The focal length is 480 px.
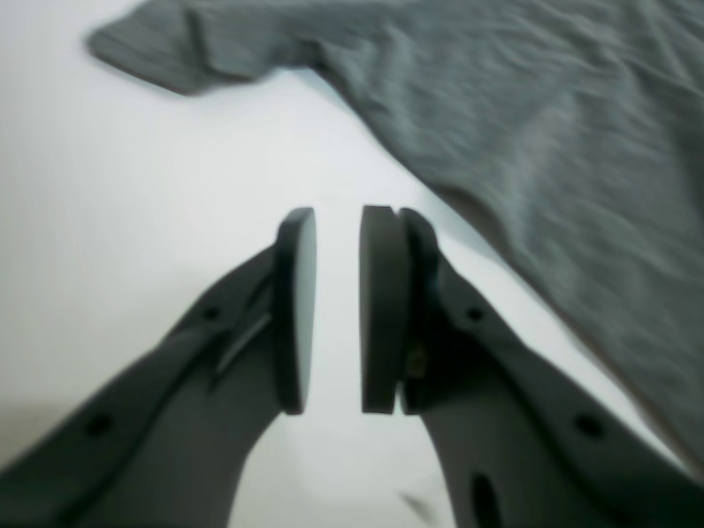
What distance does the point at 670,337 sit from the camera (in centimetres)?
20.2

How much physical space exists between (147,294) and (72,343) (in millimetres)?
37

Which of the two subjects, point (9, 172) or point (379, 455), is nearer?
point (379, 455)

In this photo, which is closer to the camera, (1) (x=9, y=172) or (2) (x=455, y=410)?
(2) (x=455, y=410)

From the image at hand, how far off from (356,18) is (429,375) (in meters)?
0.278

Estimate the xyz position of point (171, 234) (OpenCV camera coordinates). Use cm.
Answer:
(-8.9, -1.4, 23.7)

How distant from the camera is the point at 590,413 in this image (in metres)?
0.063

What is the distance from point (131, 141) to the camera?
270mm

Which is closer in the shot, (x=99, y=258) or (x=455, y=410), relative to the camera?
(x=455, y=410)

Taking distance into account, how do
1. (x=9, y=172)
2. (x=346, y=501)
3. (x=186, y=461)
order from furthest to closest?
(x=9, y=172)
(x=346, y=501)
(x=186, y=461)

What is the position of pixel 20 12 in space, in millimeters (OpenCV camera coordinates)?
(-233, -176, 335)

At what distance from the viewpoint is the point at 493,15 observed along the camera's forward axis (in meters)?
0.312

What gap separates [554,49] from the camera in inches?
11.62

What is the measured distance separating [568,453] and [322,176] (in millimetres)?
212

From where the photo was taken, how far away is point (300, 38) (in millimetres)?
293

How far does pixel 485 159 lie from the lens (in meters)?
0.252

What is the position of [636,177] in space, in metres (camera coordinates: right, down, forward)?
(0.146, -0.044, 0.246)

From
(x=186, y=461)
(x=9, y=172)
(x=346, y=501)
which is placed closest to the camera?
(x=186, y=461)

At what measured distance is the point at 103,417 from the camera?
0.205 feet

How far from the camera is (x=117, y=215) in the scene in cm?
24.3

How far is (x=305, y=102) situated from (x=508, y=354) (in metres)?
0.239

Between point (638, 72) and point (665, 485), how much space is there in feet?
0.981

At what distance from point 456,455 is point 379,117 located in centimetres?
22.0
